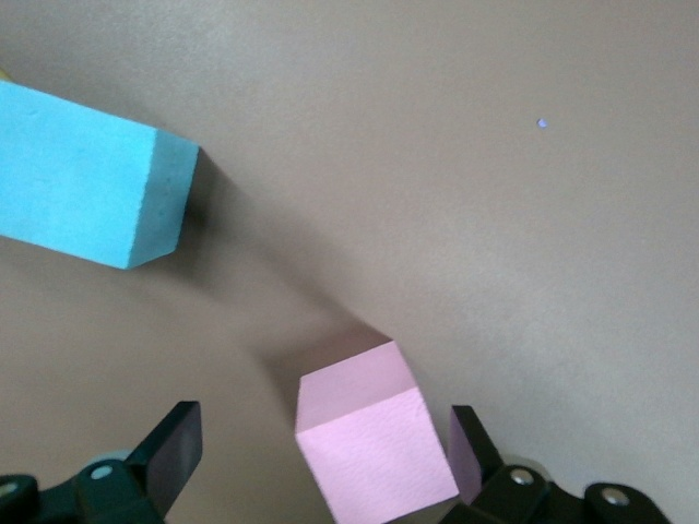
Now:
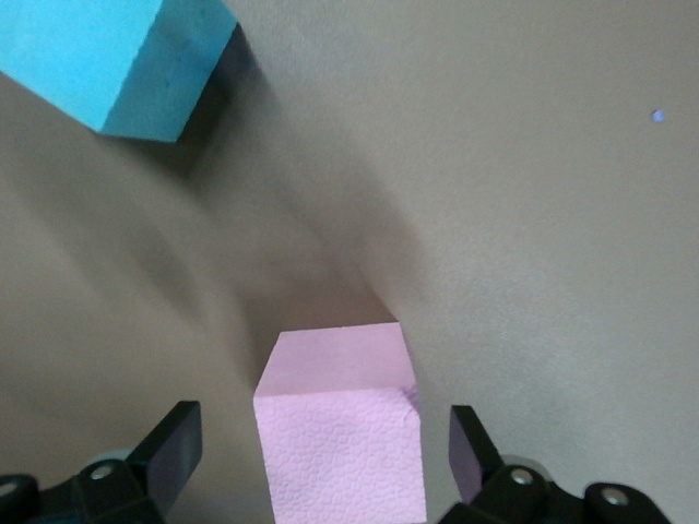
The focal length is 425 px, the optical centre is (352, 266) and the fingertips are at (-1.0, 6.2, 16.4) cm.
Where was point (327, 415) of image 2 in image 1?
[356, 431]
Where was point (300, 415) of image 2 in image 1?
[336, 437]
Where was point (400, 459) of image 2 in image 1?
[422, 448]
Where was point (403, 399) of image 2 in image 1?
[410, 400]
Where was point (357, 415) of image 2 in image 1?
[379, 424]
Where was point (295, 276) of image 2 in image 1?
[299, 327]
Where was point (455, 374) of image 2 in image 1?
[452, 369]
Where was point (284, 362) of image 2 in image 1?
[312, 400]
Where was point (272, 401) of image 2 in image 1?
[311, 432]
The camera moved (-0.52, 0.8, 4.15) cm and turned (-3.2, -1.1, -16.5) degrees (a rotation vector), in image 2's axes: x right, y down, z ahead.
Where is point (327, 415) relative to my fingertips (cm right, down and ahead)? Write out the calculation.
Same point in image 1: (356, 431)
Lens distortion: small
Corrected for the turn = (356, 431) rotated by (3.2, 1.1, 16.5) degrees = (321, 400)
Disparity in y = 400 - 415 = -15 px
Pixels from centre = 400 - 266 = 134 px
Depth = (focal length * move down - pixels from centre * move ahead) / disparity = (425 * 0.8 - 134 * 4.15) / (-15) = (340 - 556.1) / (-15) = -216.1 / (-15) = 14.4 cm
Right of the camera = (x - centre x) * depth / focal length = (327 - 352) * 14.4 / 425 = -0.8 cm
Down from the camera = (y - centre y) * depth / focal length = (415 - 266) * 14.4 / 425 = 5.0 cm
Offset = (right, down, depth) - fingertips = (-0.8, 5.0, 14.4) - (-1.0, 6.2, 16.4) = (0.2, -1.2, -2.0) cm
Would the fingertips close on that exact spot? maybe
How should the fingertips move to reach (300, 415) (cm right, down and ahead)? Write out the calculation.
Same point in image 1: (336, 437)
Lens distortion: small
Corrected for the turn = (336, 437) rotated by (3.2, 1.1, 16.5) degrees = (301, 400)
Disparity in y = 400 - 415 = -15 px
Pixels from centre = 400 - 266 = 134 px
Depth = (focal length * move down - pixels from centre * move ahead) / disparity = (425 * 0.8 - 134 * 4.15) / (-15) = (340 - 556.1) / (-15) = -216.1 / (-15) = 14.4 cm
Right of the camera = (x - centre x) * depth / focal length = (300 - 352) * 14.4 / 425 = -1.8 cm
Down from the camera = (y - centre y) * depth / focal length = (415 - 266) * 14.4 / 425 = 5.0 cm
Offset = (right, down, depth) - fingertips = (-1.8, 5.0, 14.4) - (-1.0, 6.2, 16.4) = (-0.8, -1.2, -2.0) cm
Would the fingertips close on that exact spot? maybe
